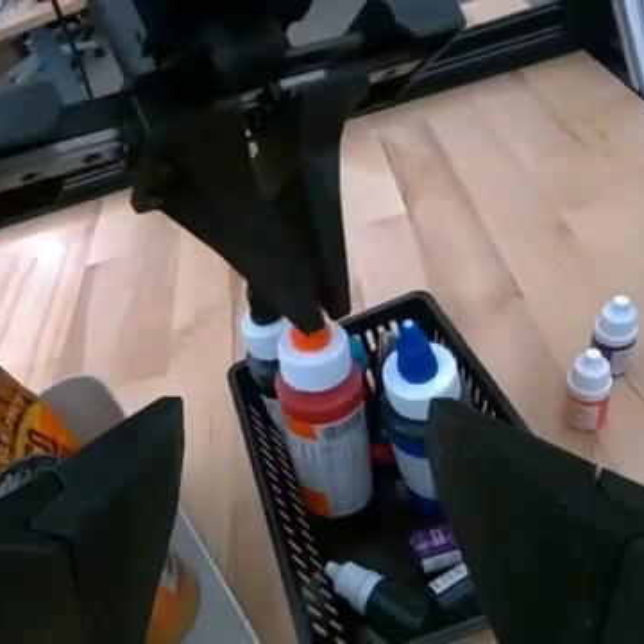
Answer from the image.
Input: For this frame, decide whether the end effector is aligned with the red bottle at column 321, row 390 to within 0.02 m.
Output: No
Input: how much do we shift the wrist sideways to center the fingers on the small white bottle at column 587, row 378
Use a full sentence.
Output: Measured sideways from the fingers, the position of the small white bottle at column 587, row 378 is 13.6 cm to the right.
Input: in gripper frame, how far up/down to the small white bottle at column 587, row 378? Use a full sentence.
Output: The up/down offset of the small white bottle at column 587, row 378 from the tool axis, in the tool frame, is 5.3 cm down.
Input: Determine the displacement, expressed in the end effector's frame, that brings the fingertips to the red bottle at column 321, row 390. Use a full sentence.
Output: The fingertips will meet the red bottle at column 321, row 390 after a gripper-frame move of 1.3 cm to the right, 3.9 cm down and 9.5 cm forward.
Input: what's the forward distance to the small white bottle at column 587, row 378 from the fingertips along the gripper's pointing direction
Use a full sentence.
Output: Along the tool axis, the small white bottle at column 587, row 378 sits beyond the tool tip by 13.7 cm.
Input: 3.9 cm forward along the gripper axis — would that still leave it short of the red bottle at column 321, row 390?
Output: Yes
